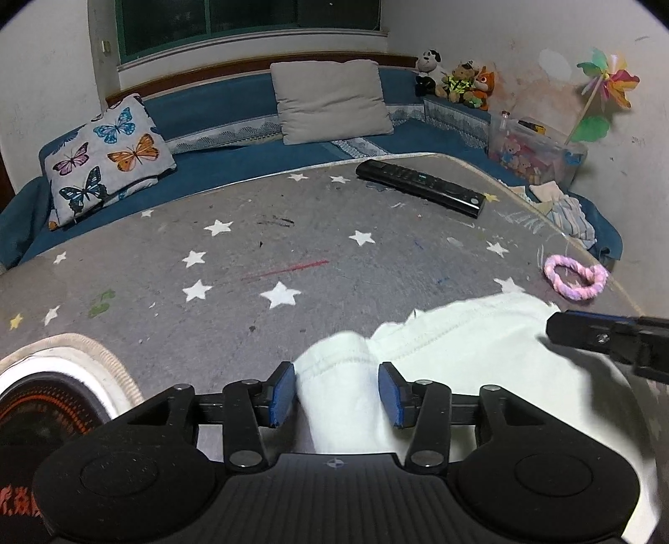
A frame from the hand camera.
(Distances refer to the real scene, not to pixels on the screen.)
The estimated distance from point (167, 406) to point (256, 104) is 167.3 cm.
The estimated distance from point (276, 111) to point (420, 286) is 156.6 cm.
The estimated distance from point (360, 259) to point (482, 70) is 175.0 cm.
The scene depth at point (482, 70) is 125.9 cm.
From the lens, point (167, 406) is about 8.4 cm away.
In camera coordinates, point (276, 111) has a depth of 142.2 cm.
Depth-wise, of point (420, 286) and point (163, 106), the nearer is point (420, 286).
